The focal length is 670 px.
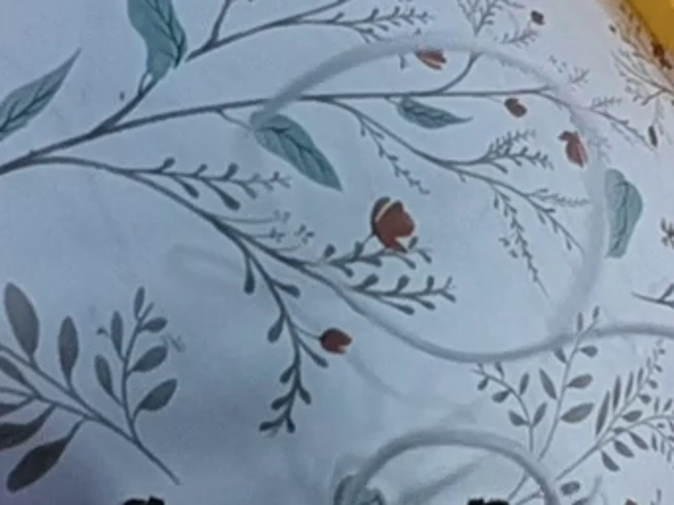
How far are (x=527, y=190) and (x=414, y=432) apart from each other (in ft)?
0.243

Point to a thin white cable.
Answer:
[596, 253]

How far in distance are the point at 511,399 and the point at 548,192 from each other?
0.196 ft

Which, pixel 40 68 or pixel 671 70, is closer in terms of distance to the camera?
pixel 40 68

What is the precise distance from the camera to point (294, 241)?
131 millimetres

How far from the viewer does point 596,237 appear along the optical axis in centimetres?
18.2

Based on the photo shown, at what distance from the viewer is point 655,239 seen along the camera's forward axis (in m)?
0.200

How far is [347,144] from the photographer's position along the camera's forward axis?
14.5 cm

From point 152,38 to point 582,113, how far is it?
135 mm

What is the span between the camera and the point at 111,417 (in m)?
0.103

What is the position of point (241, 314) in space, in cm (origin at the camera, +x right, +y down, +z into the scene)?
(-1.7, 1.1, 12.0)

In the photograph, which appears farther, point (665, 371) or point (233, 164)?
point (665, 371)

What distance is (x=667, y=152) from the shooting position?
0.222 meters

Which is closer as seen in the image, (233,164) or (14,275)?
(14,275)

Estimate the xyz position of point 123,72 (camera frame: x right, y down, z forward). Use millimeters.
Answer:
(-41, -34, 121)

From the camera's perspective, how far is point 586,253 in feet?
0.583

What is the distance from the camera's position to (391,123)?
154 millimetres

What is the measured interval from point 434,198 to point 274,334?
0.174 ft
